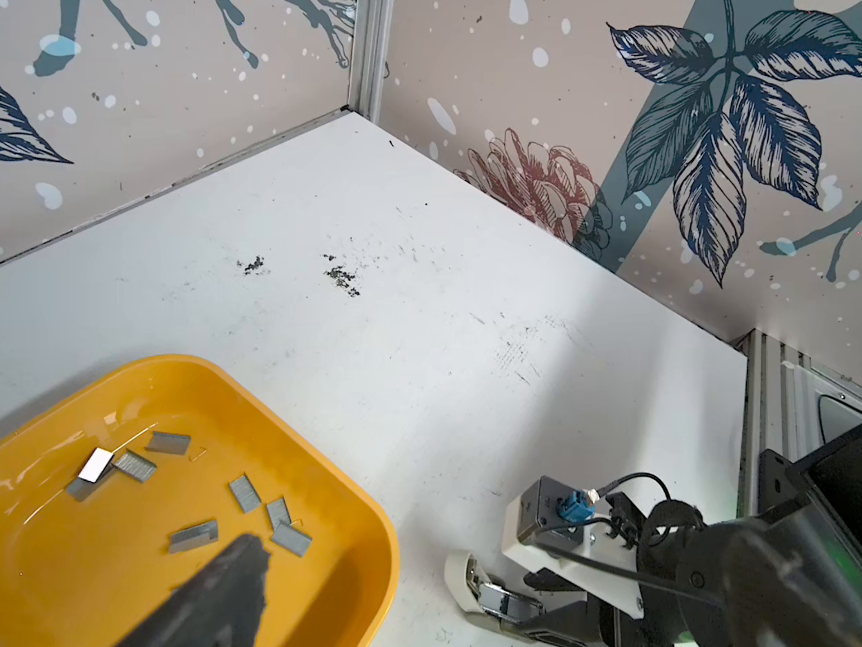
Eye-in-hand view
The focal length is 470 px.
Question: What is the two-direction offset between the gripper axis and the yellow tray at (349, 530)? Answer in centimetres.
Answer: Left by 10 cm, down by 22 cm.

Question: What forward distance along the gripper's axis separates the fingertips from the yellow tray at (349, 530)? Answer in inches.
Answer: 7 in.

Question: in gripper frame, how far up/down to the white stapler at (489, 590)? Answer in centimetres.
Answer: Down by 26 cm.

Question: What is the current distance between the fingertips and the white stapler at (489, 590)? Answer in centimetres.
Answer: 31 cm.

